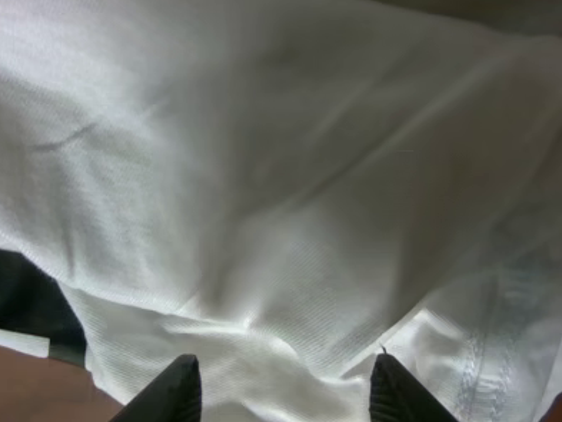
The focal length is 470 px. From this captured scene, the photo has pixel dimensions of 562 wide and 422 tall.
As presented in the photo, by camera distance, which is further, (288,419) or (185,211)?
(288,419)

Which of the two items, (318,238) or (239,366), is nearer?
(318,238)

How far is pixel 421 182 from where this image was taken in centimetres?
8.6

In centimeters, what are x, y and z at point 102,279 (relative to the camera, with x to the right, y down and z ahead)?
(-3.8, 1.5, 9.8)

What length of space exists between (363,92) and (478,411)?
7.7 cm

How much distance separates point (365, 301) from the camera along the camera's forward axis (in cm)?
9.2

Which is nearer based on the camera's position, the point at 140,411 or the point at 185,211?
the point at 140,411

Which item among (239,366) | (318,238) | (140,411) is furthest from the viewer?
(239,366)

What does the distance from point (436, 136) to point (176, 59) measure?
0.161 feet

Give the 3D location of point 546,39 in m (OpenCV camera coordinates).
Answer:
(0.047, -0.031, 0.082)

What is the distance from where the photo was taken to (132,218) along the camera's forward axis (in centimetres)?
9.5

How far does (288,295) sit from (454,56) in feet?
0.18

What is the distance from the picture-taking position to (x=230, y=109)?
8.6 centimetres

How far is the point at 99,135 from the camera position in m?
0.09

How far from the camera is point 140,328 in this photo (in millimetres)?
116

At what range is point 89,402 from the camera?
15.8 centimetres

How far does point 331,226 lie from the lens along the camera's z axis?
3.52 inches

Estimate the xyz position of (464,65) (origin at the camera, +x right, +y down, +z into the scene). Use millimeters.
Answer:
(32, -26, 82)

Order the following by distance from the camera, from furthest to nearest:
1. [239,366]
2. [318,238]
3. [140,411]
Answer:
[239,366] > [318,238] > [140,411]

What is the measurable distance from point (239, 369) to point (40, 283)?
0.195 feet

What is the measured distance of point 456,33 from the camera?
81 mm

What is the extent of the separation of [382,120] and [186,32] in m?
0.04
